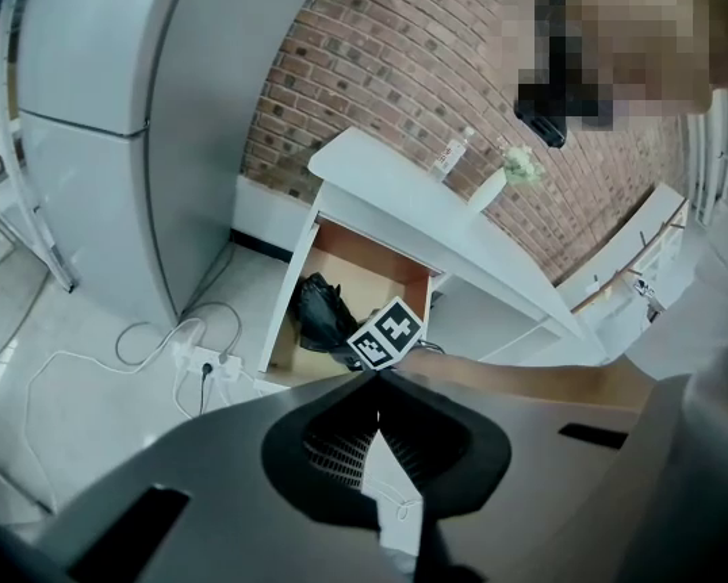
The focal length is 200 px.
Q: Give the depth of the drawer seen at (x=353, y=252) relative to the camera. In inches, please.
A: 17.1 inches
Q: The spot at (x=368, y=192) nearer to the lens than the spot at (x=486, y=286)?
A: yes
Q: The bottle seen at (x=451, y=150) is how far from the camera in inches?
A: 21.6 inches
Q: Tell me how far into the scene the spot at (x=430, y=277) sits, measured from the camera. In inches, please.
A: 18.2 inches
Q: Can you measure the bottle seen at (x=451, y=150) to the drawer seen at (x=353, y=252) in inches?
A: 19.7 inches
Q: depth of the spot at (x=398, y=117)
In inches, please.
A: 22.7 inches
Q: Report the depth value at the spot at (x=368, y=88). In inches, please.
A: 19.8 inches
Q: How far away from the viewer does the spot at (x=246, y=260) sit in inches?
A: 36.2 inches
